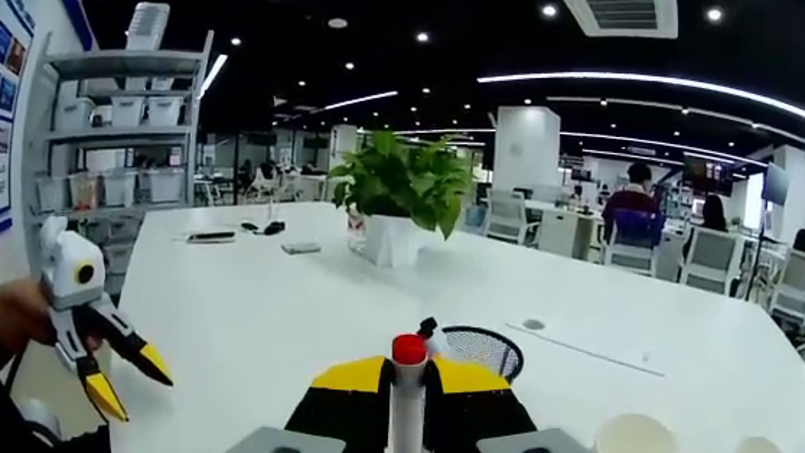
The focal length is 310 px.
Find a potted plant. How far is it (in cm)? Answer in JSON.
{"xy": [406, 188], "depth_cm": 67.3}
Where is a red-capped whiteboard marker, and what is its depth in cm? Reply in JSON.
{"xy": [408, 349], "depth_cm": 11.3}
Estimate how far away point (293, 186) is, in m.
5.592
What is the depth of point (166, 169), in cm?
183.5
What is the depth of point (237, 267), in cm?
63.6
